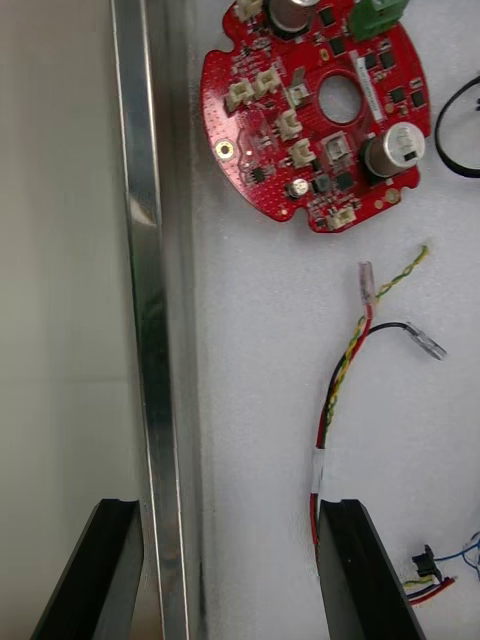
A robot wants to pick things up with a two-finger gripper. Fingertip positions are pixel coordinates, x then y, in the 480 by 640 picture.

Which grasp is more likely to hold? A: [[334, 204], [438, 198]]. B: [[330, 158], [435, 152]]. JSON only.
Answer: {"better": "B", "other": "slips"}

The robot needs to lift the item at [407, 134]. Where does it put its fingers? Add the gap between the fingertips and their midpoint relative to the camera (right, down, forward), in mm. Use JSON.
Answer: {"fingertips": [[364, 106], [403, 202]], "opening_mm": 38, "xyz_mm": [58, -62, 148]}

